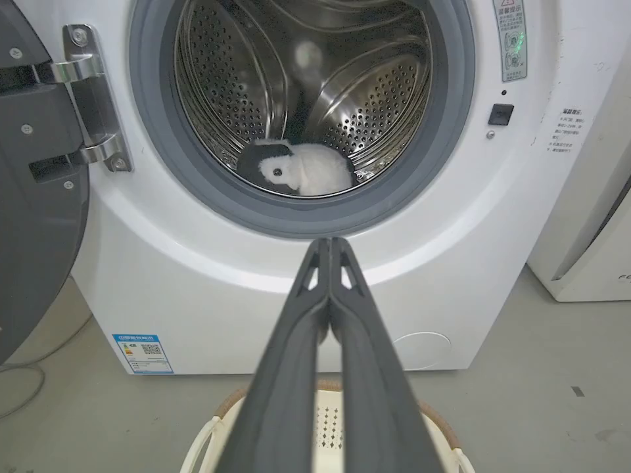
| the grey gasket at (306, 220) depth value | 16 inches |
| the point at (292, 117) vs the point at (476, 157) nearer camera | the point at (476, 157) |
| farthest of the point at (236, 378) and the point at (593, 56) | the point at (236, 378) |
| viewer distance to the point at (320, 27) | 23 inches |
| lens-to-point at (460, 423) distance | 21 inches |
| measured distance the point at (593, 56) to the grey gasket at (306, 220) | 14 inches |
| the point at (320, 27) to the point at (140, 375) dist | 28 inches |
